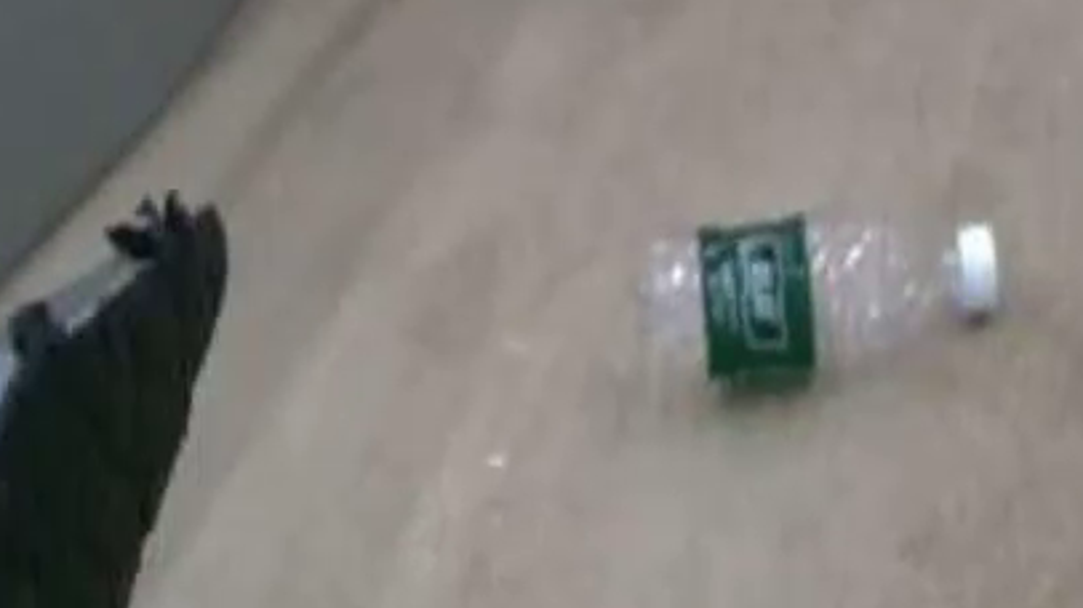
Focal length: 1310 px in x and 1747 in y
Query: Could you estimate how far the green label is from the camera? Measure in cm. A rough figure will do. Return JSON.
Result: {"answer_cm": 63}
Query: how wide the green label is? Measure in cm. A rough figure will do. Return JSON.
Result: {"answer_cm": 5}
